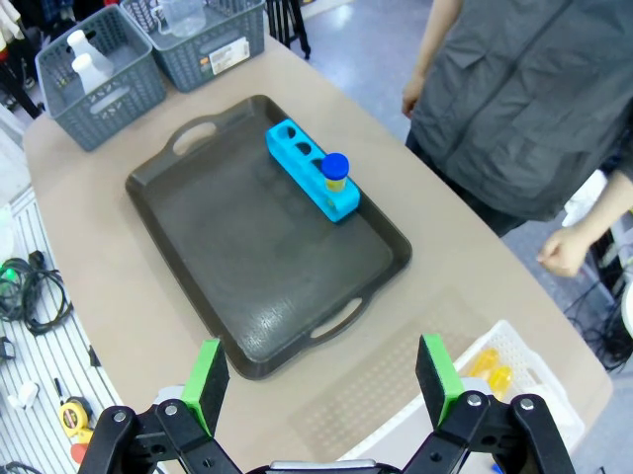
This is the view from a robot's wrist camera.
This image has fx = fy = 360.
Can you tell how far point (321,103) is from the camera?
=> Somewhere near 61.2 cm.
Depth of point (332,370) from the viewer?
=> I'd say 45.1 cm.
90 cm: is point (280,60) farther than that from the camera?
=> no
What distance separates point (247,293) from point (492,333)?
=> Approximately 32.4 cm.
How far away does point (492,333) sit from the point where this was shot?
=> 39.6 cm or so.
Which is closer: point (7,200), point (247,293)?
=> Point (247,293) is nearer.
What depth would a depth sensor at the camera report for point (448,298)?
=> That's 48.3 cm.
